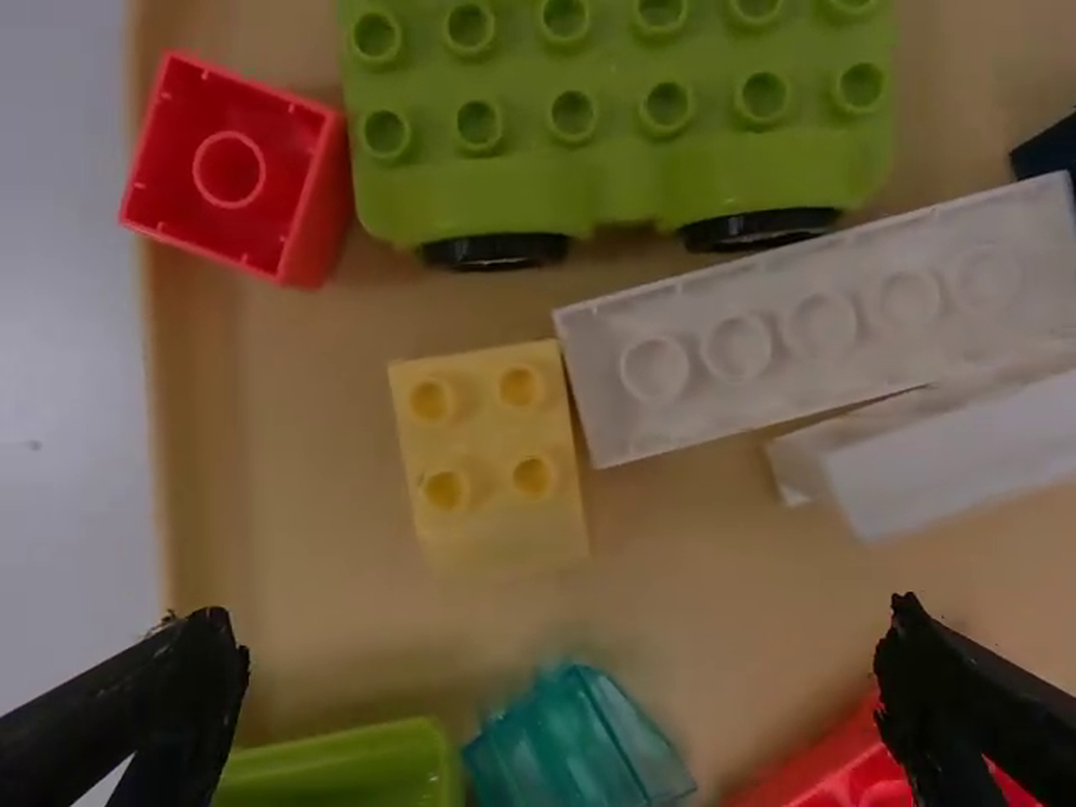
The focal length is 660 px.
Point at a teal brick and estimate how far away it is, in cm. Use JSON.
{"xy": [582, 740], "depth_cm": 14.0}
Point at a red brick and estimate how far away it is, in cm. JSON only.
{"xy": [236, 170], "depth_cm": 12.4}
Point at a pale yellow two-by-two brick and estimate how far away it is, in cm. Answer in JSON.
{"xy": [491, 453], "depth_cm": 12.0}
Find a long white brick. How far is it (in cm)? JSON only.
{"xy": [806, 318], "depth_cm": 12.6}
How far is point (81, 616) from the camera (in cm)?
15.2
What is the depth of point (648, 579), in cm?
14.6
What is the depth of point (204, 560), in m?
0.146
